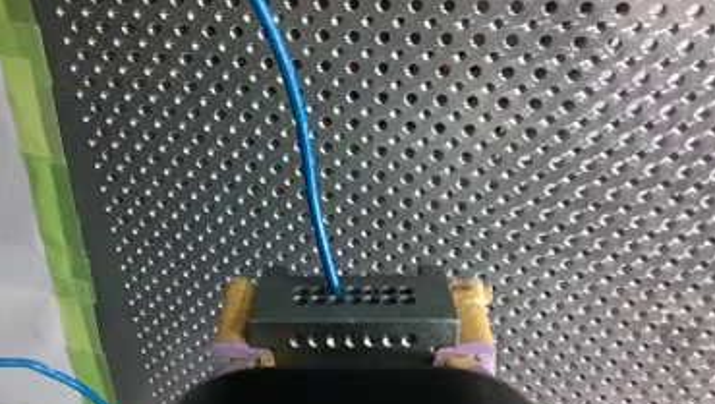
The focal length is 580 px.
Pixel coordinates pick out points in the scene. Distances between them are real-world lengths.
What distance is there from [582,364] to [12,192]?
1.659 ft

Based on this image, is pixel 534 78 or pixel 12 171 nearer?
pixel 534 78

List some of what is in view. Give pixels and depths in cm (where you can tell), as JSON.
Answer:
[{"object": "dark perforated connector", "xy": [352, 306], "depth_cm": 11.5}, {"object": "blue cable", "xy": [304, 132]}]

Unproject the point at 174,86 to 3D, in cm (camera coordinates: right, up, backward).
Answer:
(-13.3, 8.4, -42.4)

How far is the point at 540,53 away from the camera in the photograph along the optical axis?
36.6 centimetres

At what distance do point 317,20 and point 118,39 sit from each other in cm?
14.8

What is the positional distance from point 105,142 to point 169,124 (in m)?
0.06

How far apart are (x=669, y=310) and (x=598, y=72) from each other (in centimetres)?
19.4

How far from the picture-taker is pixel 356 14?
0.38 meters

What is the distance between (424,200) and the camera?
16.96 inches

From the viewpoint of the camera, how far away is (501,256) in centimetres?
44.1

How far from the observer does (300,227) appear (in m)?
0.46

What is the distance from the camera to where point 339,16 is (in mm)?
380

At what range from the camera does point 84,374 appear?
1.981 ft

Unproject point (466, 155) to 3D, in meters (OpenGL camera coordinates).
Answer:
(0.077, 0.033, -0.413)

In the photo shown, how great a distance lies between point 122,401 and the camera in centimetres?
61.5

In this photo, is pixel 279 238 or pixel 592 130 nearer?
pixel 592 130

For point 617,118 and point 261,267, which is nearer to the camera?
point 617,118
